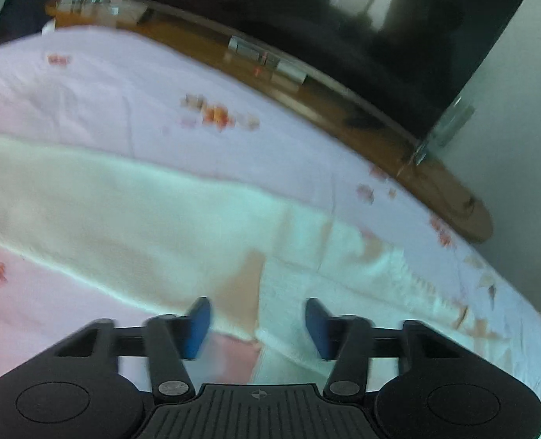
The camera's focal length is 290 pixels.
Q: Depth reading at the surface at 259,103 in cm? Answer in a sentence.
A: It's roughly 41.4 cm from the lens.
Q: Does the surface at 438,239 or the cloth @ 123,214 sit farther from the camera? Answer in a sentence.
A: The farther one is the surface at 438,239.
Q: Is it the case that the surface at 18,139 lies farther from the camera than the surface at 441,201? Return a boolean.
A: False
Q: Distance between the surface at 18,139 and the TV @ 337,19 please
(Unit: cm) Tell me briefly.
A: Around 81.1 cm.
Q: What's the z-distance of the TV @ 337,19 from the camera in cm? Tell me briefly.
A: 67.1 cm from the camera.
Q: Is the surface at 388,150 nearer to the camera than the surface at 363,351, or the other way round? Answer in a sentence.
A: The nearer one is the surface at 363,351.
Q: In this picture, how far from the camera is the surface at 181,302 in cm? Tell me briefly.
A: Looks like 17.5 cm.
